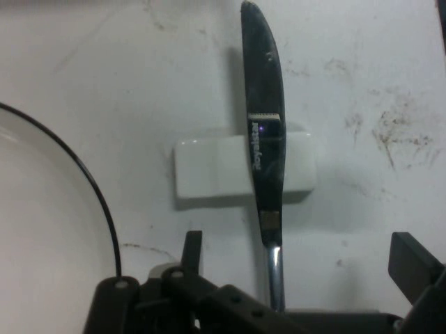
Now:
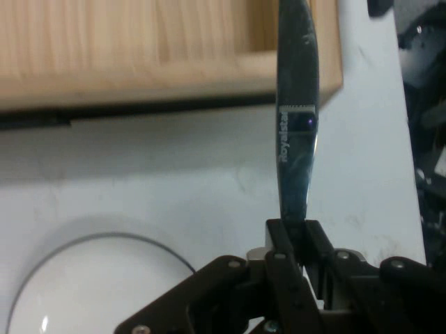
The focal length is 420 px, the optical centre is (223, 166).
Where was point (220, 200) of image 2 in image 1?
[123, 49]
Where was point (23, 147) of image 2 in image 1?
out of view
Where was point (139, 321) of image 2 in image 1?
on the gripper
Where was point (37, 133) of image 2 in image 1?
out of view
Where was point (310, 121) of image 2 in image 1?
moved
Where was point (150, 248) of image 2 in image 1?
[8, 129]
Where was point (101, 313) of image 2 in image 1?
out of view
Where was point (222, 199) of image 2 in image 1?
[126, 47]
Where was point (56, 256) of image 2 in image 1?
out of view
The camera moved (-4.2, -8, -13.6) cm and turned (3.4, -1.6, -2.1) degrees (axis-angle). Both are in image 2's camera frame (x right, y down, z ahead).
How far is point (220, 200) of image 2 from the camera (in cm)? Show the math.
Match in image 1: (123, 49)
Lens distortion: small
Without the rotation = (123, 49) rotated by (-3.4, 1.6, 2.1) degrees = (140, 73)
Shift in y = 73 - 200 = -127 px
Pixels from centre = 73 - 166 = -93 px
Depth = (focal length × move down - pixels from centre × move ahead) / shift = (420 × (-8) - (-93) × (-13.6)) / (-127) = (-3360 - 1264.8) / (-127) = -4624.8 / (-127) = 36.4 cm
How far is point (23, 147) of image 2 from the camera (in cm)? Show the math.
Match in image 1: out of view, so can't triangulate
Depth by eye ≈ 37.7 cm
